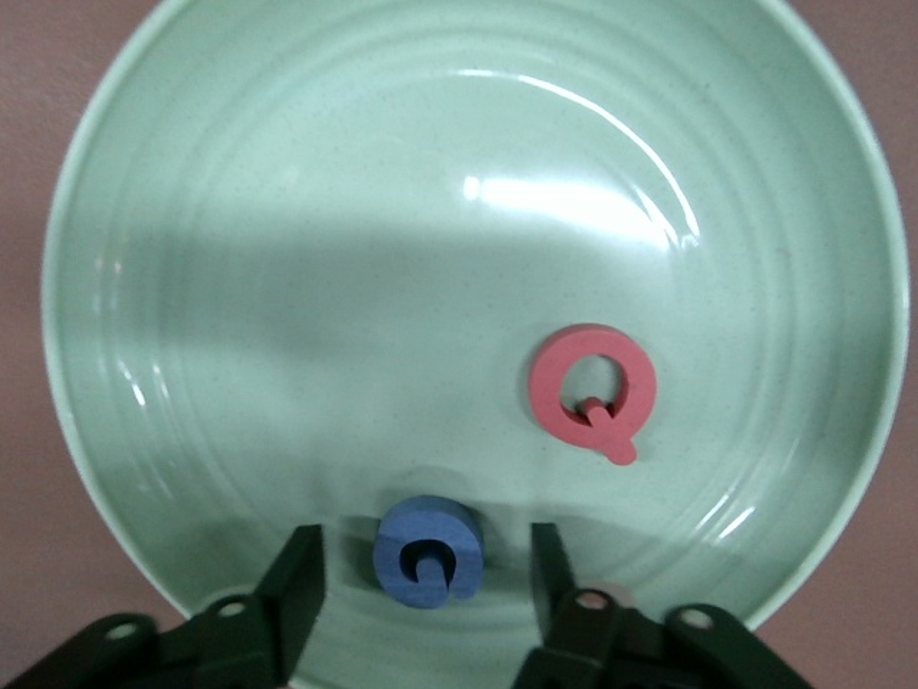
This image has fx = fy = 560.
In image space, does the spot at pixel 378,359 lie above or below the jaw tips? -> above
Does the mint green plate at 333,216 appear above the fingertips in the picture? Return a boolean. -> true
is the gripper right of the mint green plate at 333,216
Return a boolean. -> true
